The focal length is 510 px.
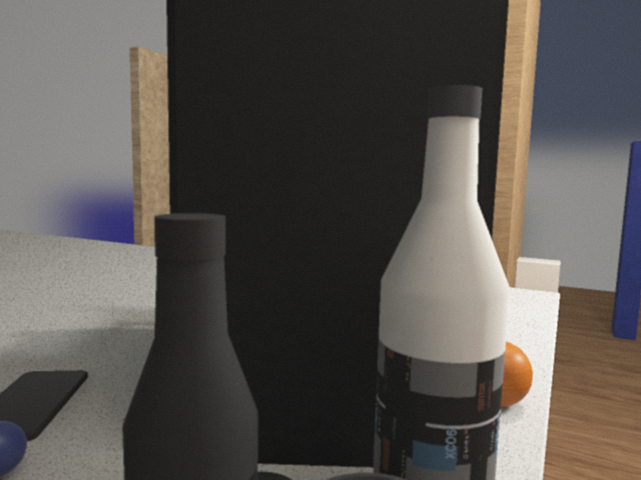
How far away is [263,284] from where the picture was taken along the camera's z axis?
417mm

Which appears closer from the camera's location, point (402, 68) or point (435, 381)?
point (435, 381)

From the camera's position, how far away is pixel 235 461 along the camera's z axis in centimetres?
21.7

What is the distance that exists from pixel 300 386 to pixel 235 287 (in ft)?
0.329

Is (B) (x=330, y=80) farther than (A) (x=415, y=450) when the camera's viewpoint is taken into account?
Yes

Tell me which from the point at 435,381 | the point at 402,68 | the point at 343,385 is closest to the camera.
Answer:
the point at 435,381

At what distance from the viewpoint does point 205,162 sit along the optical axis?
405 millimetres

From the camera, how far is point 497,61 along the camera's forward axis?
392mm

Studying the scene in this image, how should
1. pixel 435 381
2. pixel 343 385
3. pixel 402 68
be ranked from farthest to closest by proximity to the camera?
pixel 343 385
pixel 402 68
pixel 435 381

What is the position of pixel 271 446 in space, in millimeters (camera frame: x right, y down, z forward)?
(-41, 177, 436)

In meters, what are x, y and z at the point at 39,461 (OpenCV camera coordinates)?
(-0.239, 0.189, 0.436)

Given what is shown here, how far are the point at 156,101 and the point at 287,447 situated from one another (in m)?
2.135

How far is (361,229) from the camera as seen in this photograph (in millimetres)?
409

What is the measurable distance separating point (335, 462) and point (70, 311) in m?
0.634

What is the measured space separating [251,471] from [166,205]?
228.9cm

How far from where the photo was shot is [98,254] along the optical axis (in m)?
1.453

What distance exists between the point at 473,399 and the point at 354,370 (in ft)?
0.513

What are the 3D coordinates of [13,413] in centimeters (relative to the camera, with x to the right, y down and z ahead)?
(-30.1, 17.0, 50.2)

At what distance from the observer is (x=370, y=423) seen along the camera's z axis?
1.413ft

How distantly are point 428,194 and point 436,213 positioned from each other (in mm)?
14

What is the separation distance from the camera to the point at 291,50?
39.2 centimetres

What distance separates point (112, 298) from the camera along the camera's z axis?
97.6 cm
